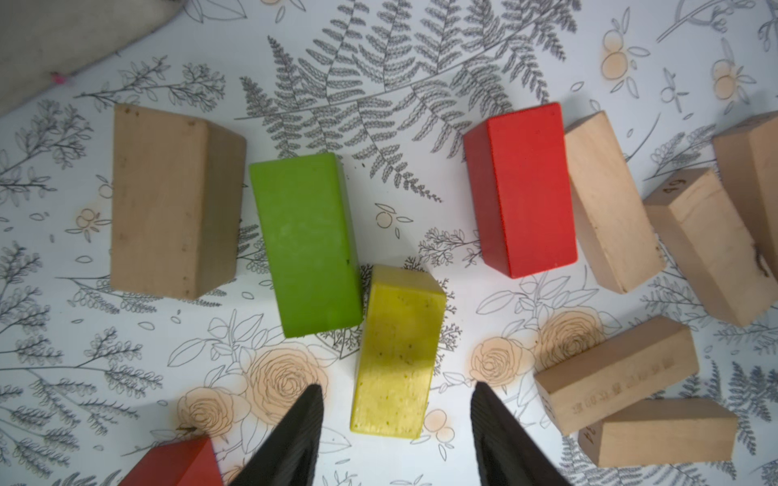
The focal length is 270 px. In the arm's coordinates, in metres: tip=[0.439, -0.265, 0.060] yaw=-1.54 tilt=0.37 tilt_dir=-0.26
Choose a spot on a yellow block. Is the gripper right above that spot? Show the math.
Yellow block: at (398, 354)
Spot straight below the gripper: (389, 374)
Gap right in the image ≈ 0.003 m
Gap up in the image ≈ 0.008 m
Image right, in the arm's axes = (cos(yaw), sin(yaw)) = (cos(-1.54), sin(-1.54)) = (0.031, -1.000)
Image up, in the arm's axes = (-sin(yaw), cos(yaw)) = (1.000, 0.031)
Move = gap right × image right + gap up × image up = 0.003 × (0.031, -1.000) + 0.008 × (1.000, 0.031) = (0.008, -0.003) m
New position = tip + move = (0.439, -0.265) + (0.008, -0.003) = (0.447, -0.268) m
Length of the move = √(0.008² + (-0.003)²) = 0.009 m
Lined up (within 0.02 m)? 0.009 < 0.02, so yes
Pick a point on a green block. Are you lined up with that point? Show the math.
Green block: at (306, 244)
Spot straight below the gripper: (389, 374)
Gap right in the image ≈ -0.031 m
Gap up in the image ≈ 0.049 m
Image right, in the arm's axes = (cos(yaw), sin(yaw)) = (cos(-1.54), sin(-1.54)) = (0.031, -1.000)
Image up, in the arm's axes = (-sin(yaw), cos(yaw)) = (1.000, 0.031)
Move = gap right × image right + gap up × image up = -0.031 × (0.031, -1.000) + 0.049 × (1.000, 0.031) = (0.048, 0.033) m
New position = tip + move = (0.439, -0.265) + (0.048, 0.033) = (0.487, -0.232) m
Length of the move = √(0.048² + 0.033²) = 0.058 m
Lined up (within 0.02 m)? 0.058 ≥ 0.02, so no
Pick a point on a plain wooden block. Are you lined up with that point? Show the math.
Plain wooden block: at (610, 202)
Spot straight below the gripper: (389, 374)
Gap right in the image ≈ 0.098 m
Gap up in the image ≈ 0.062 m
Image right, in the arm's axes = (cos(yaw), sin(yaw)) = (cos(-1.54), sin(-1.54)) = (0.031, -1.000)
Image up, in the arm's axes = (-sin(yaw), cos(yaw)) = (1.000, 0.031)
Move = gap right × image right + gap up × image up = 0.098 × (0.031, -1.000) + 0.062 × (1.000, 0.031) = (0.065, -0.096) m
New position = tip + move = (0.439, -0.265) + (0.065, -0.096) = (0.504, -0.361) m
Length of the move = √(0.065² + (-0.096)²) = 0.116 m
Lined up (within 0.02 m)? 0.116 ≥ 0.02, so no
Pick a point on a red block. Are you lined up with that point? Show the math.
Red block: at (526, 189)
Spot straight below the gripper: (389, 374)
Gap right in the image ≈ 0.052 m
Gap up in the image ≈ 0.066 m
Image right, in the arm's axes = (cos(yaw), sin(yaw)) = (cos(-1.54), sin(-1.54)) = (0.031, -1.000)
Image up, in the arm's axes = (-sin(yaw), cos(yaw)) = (1.000, 0.031)
Move = gap right × image right + gap up × image up = 0.052 × (0.031, -1.000) + 0.066 × (1.000, 0.031) = (0.068, -0.050) m
New position = tip + move = (0.439, -0.265) + (0.068, -0.050) = (0.507, -0.315) m
Length of the move = √(0.068² + (-0.050)²) = 0.084 m
Lined up (within 0.02 m)? 0.084 ≥ 0.02, so no
